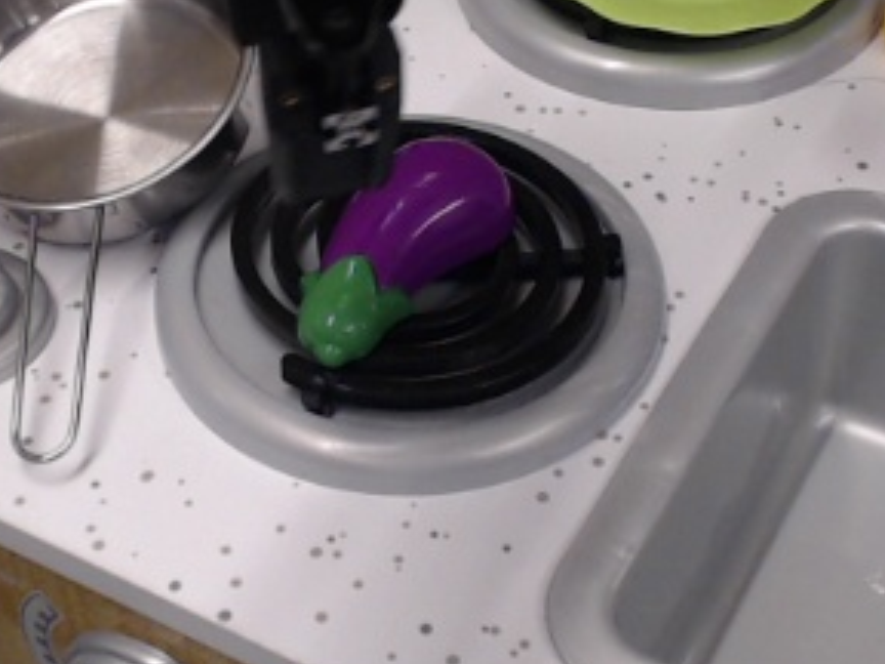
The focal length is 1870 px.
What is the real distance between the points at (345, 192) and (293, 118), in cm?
3.8
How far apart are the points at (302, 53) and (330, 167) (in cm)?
4.1
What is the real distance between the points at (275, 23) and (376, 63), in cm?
7.9
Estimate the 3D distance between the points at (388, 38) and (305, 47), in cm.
1.7
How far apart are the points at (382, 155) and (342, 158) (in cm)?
0.9
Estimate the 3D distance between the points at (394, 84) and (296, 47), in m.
0.022
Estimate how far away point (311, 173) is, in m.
0.407
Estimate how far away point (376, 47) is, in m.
0.372
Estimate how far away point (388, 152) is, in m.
0.401
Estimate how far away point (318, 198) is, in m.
0.413
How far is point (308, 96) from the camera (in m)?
0.376
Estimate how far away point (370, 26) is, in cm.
35.5
